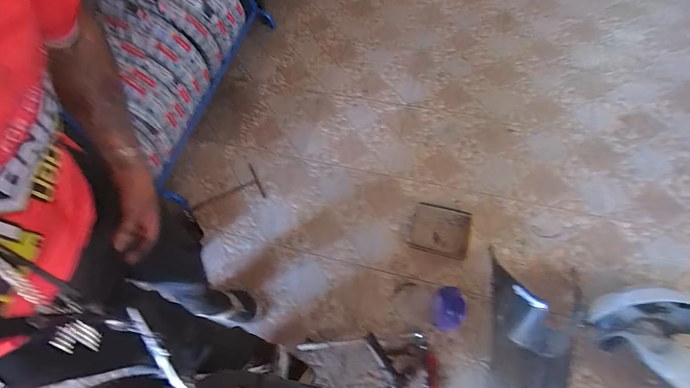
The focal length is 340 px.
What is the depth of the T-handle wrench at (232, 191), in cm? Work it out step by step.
Edge pixels: (191, 206), (266, 193)
Real span across the view: about 32.3 cm
Apparent span = sqrt((266 - 191)^2 + (206 - 193)^2) = 76 px
Distance from the camera = focal length * real span / apparent span = 340 * 32.3 / 76 = 144.5 cm
